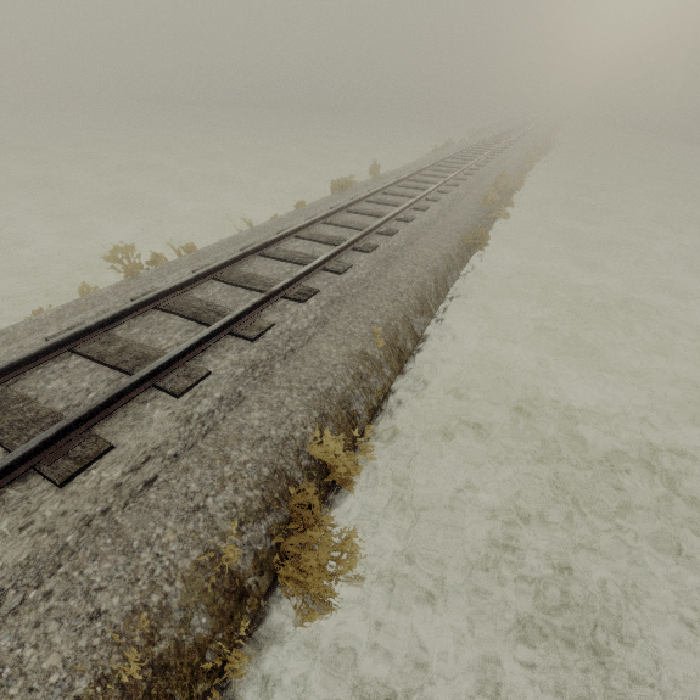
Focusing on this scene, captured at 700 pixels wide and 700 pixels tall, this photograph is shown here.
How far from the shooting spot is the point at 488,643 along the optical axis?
142 inches

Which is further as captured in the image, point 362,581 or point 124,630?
point 362,581

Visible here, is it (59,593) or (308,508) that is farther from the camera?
(308,508)

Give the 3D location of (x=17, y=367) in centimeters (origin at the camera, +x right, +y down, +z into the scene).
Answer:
(-409, 21, 467)

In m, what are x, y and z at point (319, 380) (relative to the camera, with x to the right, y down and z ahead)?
(-0.41, 0.41, 5.20)

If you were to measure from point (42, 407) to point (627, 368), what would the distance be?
9.56m

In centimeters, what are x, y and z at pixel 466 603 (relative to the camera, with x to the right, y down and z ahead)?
(116, 253, 390)

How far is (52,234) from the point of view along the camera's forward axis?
1222cm

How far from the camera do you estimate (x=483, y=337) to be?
8.49 m

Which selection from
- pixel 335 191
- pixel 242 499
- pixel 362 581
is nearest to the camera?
pixel 242 499

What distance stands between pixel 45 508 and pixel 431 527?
388 centimetres

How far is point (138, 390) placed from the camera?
4.50 meters

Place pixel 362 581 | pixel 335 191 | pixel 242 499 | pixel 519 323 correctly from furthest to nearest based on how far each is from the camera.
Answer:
pixel 335 191
pixel 519 323
pixel 362 581
pixel 242 499

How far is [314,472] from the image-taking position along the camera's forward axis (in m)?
4.39

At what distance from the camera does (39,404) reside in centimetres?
425

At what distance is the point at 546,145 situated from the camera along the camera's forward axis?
30845 mm

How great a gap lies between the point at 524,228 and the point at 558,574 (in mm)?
14167

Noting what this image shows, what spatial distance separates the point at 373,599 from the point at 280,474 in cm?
153

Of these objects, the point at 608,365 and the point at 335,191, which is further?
the point at 335,191
